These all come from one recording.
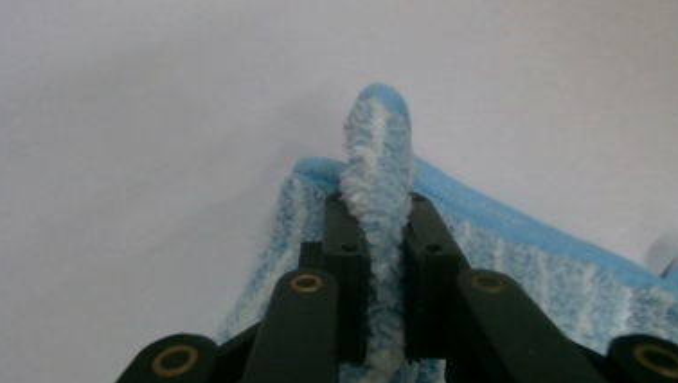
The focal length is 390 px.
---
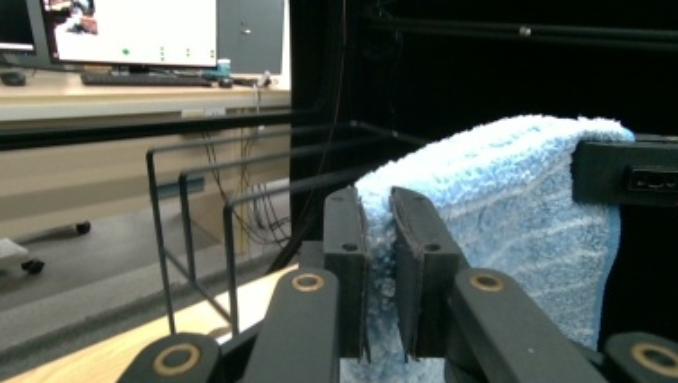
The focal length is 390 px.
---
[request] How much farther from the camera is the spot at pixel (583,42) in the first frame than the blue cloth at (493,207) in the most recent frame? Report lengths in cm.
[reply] 3.5cm
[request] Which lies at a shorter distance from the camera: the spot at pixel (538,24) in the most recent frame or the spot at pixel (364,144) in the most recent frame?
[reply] the spot at pixel (538,24) in the most recent frame
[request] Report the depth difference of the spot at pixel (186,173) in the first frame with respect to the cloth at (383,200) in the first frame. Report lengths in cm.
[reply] ~3.1cm
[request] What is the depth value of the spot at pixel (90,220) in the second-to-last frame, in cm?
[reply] ~11.4cm
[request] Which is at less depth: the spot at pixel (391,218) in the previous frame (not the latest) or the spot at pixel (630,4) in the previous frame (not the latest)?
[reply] the spot at pixel (391,218) in the previous frame (not the latest)
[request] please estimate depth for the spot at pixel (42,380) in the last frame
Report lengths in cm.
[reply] ~40.1cm
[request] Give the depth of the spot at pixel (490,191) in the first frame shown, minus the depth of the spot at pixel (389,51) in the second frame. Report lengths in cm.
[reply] -127.3cm
